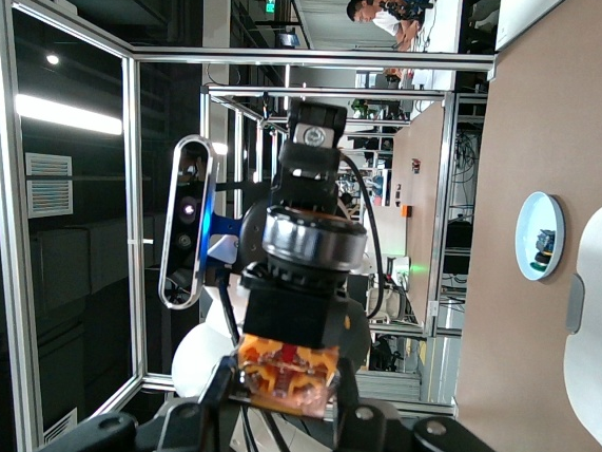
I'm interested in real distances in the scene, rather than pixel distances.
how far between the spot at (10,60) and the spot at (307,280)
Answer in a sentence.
My estimate is 126.9 centimetres.
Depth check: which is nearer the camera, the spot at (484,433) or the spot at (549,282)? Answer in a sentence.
The spot at (549,282) is nearer.
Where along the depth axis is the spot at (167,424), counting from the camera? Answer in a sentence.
That's 11.3 centimetres.
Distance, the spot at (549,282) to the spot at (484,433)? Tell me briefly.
~55.3 centimetres
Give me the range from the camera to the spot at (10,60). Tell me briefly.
Approximately 106.2 centimetres.
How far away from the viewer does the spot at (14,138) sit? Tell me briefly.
About 109.1 centimetres from the camera.
